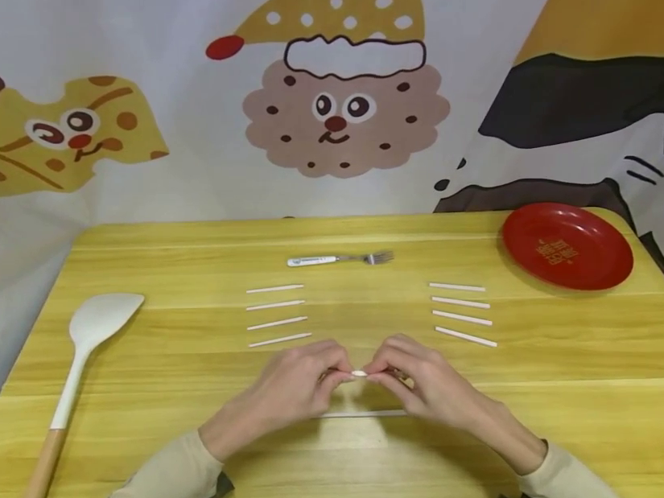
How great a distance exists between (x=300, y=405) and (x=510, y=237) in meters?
0.51

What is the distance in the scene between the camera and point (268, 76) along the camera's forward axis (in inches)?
17.42

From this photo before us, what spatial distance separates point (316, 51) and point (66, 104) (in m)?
0.30

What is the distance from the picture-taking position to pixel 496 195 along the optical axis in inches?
27.67

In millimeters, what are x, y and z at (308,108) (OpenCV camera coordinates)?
(-30, -200, 484)

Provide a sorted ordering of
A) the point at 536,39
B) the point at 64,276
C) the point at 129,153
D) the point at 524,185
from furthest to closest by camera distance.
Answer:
the point at 524,185 → the point at 64,276 → the point at 129,153 → the point at 536,39

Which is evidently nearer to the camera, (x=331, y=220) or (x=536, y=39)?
(x=536, y=39)

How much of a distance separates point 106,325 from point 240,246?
0.24m

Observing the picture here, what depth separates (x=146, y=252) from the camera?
0.65 m

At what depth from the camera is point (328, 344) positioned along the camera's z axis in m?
0.42

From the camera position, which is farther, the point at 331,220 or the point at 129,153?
the point at 331,220

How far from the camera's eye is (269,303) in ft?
1.91

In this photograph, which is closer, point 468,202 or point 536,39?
point 536,39

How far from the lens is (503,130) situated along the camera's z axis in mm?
546

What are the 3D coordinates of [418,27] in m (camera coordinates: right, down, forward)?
(0.090, -0.256, 0.398)

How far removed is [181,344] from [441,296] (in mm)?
403

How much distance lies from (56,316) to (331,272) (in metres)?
0.43

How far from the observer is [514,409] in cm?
49.5

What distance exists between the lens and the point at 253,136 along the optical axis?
20.51 inches

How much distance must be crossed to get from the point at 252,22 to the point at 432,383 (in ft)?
1.44

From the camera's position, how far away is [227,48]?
0.40 m

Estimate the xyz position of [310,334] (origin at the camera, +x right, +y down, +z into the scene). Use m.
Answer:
(-0.033, 0.139, 0.553)

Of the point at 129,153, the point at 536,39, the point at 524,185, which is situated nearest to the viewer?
the point at 536,39
